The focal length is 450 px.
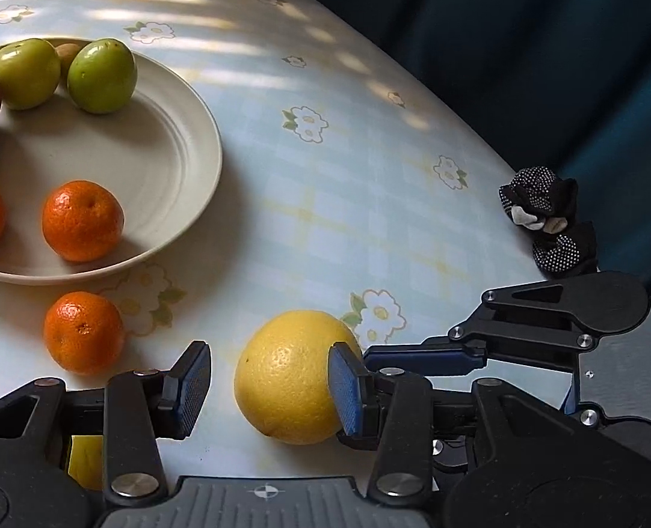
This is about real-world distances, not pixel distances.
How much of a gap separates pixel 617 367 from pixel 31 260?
26.7 cm

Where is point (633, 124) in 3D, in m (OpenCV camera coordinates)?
(0.365, -0.154, 0.414)

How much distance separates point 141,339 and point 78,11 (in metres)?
0.32

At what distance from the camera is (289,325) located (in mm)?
167

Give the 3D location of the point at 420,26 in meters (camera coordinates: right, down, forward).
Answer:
(0.135, -0.311, 0.529)

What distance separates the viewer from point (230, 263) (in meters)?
0.24

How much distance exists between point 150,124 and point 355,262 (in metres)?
0.16

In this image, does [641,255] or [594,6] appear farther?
[641,255]

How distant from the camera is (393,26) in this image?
0.56 metres

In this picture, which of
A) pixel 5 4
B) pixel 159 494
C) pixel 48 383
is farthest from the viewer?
pixel 5 4

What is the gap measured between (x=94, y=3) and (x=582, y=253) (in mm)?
506

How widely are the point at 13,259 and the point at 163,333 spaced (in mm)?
83

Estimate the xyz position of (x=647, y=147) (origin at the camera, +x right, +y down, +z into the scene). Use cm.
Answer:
(38.2, -12.8, 41.4)

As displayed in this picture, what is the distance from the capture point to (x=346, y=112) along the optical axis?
385 mm

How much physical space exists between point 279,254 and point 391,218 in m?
0.10

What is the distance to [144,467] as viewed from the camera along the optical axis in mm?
63

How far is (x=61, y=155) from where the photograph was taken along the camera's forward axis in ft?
0.72

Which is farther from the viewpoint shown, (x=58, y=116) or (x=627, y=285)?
(x=58, y=116)

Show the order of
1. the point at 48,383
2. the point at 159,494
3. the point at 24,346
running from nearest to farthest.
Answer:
the point at 159,494 → the point at 48,383 → the point at 24,346

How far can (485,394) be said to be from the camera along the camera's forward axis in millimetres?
93

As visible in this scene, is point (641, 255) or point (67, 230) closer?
point (67, 230)

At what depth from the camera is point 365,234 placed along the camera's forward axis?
30.5 centimetres

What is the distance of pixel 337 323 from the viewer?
177 millimetres
